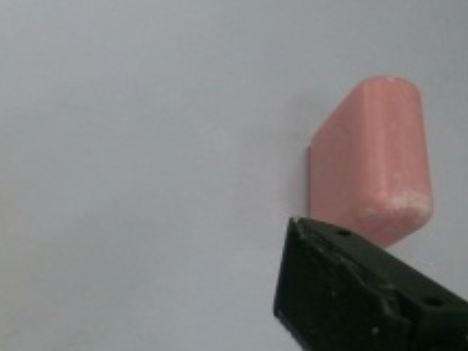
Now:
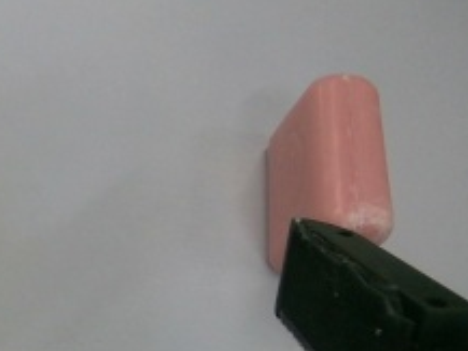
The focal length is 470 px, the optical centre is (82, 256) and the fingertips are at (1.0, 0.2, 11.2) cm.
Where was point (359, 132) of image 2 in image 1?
[402, 126]
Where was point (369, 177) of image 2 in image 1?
[412, 166]
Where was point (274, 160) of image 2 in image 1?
[317, 155]
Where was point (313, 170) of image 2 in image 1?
[358, 159]
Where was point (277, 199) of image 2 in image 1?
[319, 189]
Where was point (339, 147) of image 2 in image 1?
[384, 139]
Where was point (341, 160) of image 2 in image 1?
[386, 150]
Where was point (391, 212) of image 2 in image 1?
[431, 197]
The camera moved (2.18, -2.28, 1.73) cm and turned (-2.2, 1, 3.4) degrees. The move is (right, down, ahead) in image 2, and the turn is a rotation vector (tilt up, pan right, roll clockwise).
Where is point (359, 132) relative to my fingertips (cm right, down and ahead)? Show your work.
In image 1: (402, 126)
Lens distortion: small
Without the rotation = (402, 126) rotated by (2.2, -1, -3.4) degrees = (385, 89)
Parallax in y = 89 - 132 = -43 px
Pixels from centre = 89 - 256 = -167 px
Depth = (focal length * move down - pixels from centre * move ahead) / parallax = (470 * (-2.28) - (-167) * 1.73) / (-43) = (-1071.6 - (-288.91)) / (-43) = -782.69 / (-43) = 18.2 cm
Right of the camera = (x - centre x) * depth / focal length = (359 - 82) * 18.2 / 470 = 10.7 cm
Down from the camera = (y - centre y) * depth / focal length = (132 - 256) * 18.2 / 470 = -4.8 cm
Offset = (right, down, depth) - fingertips = (10.7, -4.8, 18.2) - (1.0, 0.2, 11.2) = (9.7, -5.0, 7.0) cm
Between the fingers? no
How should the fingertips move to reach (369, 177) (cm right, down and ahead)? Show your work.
In image 1: (412, 166)
Lens distortion: small
Without the rotation = (412, 166) rotated by (2.2, -1, -3.4) degrees = (396, 129)
Parallax in y = 129 - 177 = -48 px
Pixels from centre = 129 - 256 = -127 px
Depth = (focal length * move down - pixels from centre * move ahead) / parallax = (470 * (-2.28) - (-127) * 1.73) / (-48) = (-1071.6 - (-219.71)) / (-48) = -851.89 / (-48) = 17.7 cm
Right of the camera = (x - centre x) * depth / focal length = (369 - 82) * 17.7 / 470 = 10.8 cm
Down from the camera = (y - centre y) * depth / focal length = (177 - 256) * 17.7 / 470 = -3.0 cm
Offset = (right, down, depth) - fingertips = (10.8, -3.0, 17.7) - (1.0, 0.2, 11.2) = (9.8, -3.2, 6.5) cm
Between the fingers? no
